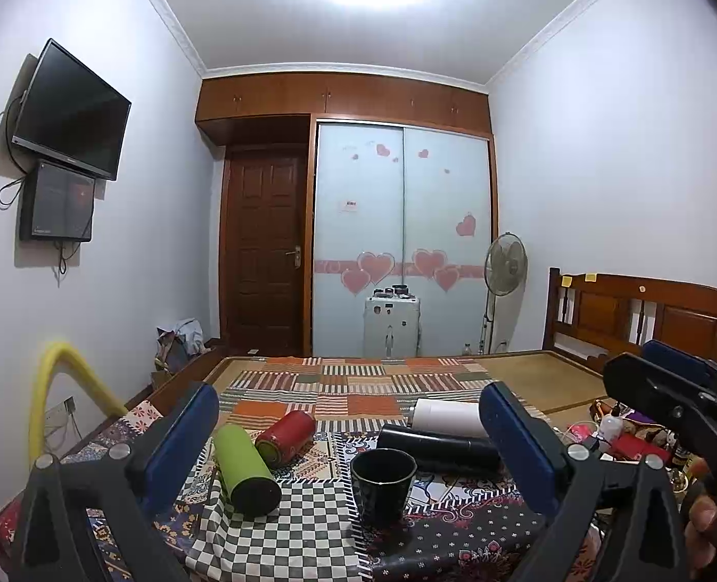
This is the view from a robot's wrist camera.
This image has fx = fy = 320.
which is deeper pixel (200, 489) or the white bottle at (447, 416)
The white bottle at (447, 416)
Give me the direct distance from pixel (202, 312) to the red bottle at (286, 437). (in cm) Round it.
260cm
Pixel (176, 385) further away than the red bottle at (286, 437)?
Yes
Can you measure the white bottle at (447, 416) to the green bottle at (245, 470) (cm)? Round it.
31cm
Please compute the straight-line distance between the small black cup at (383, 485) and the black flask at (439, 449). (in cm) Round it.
16cm
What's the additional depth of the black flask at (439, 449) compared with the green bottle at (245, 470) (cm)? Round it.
8cm
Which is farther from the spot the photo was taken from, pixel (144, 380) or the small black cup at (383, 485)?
Pixel (144, 380)
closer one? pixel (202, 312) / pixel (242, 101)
Pixel (242, 101)
